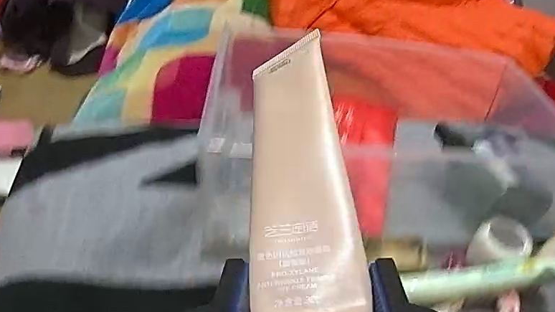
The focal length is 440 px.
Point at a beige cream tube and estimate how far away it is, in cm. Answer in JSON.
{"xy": [310, 288], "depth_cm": 10.5}
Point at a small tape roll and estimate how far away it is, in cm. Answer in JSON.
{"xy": [500, 240], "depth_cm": 25.6}
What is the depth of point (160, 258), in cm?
23.9
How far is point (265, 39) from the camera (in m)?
0.342
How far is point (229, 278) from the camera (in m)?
0.107
